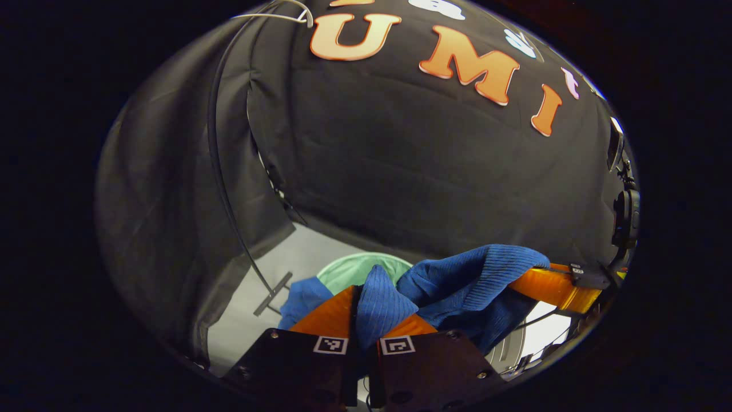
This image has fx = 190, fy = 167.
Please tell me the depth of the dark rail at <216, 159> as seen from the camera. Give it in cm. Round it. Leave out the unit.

23

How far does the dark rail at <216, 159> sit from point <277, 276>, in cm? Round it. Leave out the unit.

68

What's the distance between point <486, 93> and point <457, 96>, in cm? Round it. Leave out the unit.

12

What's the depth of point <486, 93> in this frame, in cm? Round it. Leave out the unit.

40

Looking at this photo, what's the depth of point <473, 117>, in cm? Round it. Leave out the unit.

49

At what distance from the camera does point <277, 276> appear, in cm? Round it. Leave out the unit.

72

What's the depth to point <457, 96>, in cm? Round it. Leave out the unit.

46

